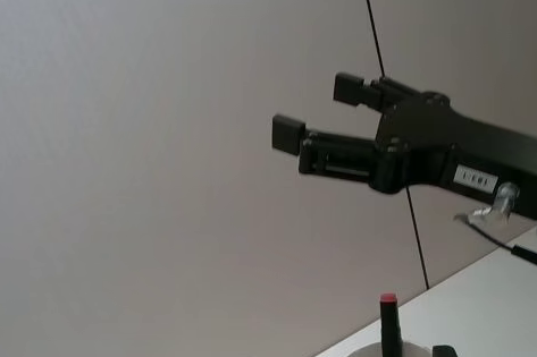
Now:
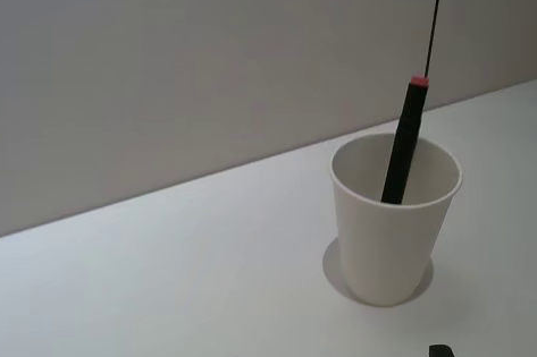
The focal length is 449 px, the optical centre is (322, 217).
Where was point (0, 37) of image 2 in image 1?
[65, 327]
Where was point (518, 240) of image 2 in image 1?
out of view
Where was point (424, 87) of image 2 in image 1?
[392, 302]
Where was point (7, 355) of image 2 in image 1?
out of view
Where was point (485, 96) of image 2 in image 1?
[485, 257]
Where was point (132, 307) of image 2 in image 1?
out of view
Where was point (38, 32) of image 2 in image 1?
[92, 315]
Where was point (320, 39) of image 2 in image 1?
[317, 256]
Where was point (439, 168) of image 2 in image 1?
out of view
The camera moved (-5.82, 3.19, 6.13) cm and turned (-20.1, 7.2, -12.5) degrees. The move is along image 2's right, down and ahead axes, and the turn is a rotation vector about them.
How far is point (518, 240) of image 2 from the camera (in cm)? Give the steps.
Same point in image 1: out of view, so can't triangulate
Estimated depth: about 39.1 cm
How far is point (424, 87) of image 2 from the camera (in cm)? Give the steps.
Same point in image 1: (392, 302)
Lens distortion: small
Without the rotation = (392, 302) rotated by (20.1, -7.2, 12.5) degrees = (332, 151)
Disparity in x = 332 - 424 = -92 px
Pixels from centre = 332 - 322 = 10 px
Depth = (focal length * move right - pixels from centre * move ahead) / disparity = (449 * (-5.82) - 10 * 6.13) / (-92) = (-2613.18 - 61.3) / (-92) = -2674.48 / (-92) = 29.1 cm
